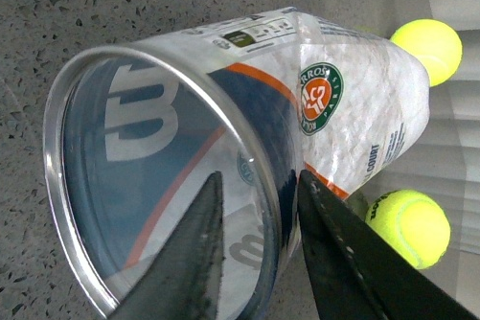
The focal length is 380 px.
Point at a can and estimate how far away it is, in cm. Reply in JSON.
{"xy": [236, 98], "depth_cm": 8.3}
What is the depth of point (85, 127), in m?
0.116
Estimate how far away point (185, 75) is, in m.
0.081
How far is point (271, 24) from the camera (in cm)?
12.7
